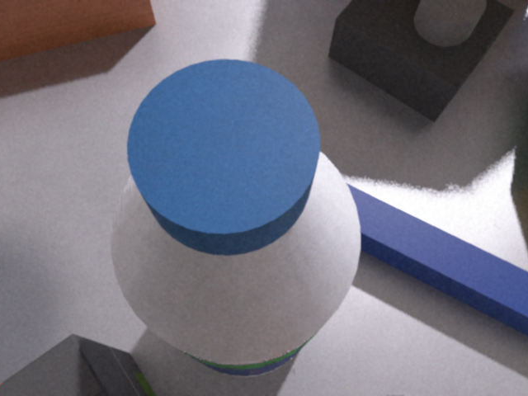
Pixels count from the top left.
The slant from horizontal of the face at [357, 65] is 90 deg.
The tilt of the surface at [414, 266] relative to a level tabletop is 90 deg.
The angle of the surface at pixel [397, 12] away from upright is 90 deg.
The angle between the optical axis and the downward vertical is 20 deg.
